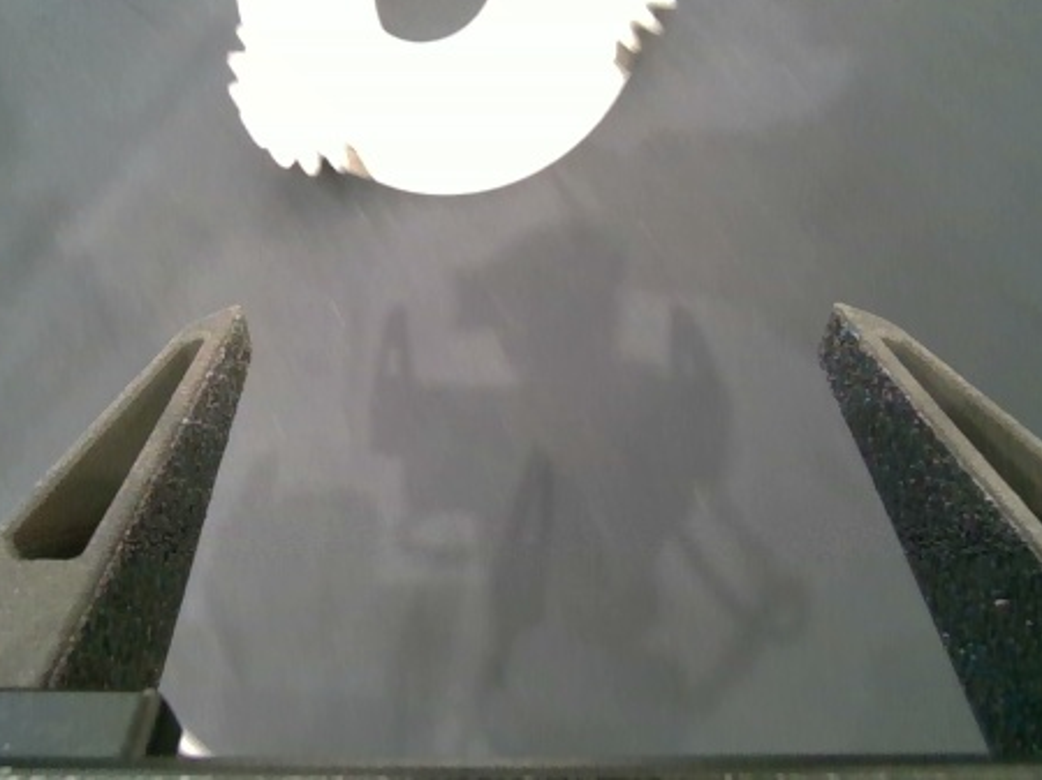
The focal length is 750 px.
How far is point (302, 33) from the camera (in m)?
0.273
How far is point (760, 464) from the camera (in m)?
0.277
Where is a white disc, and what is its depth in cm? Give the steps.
Location: (436, 86)
Endpoints: (232, 71), (628, 71)
Apparent size = 628 − 232 = 396 px
True size ≈ 14.3 cm
Distance from the camera = focal length × true size / apparent size = 750 × 14.3 / 396 = 27.1 cm
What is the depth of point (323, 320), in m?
0.293
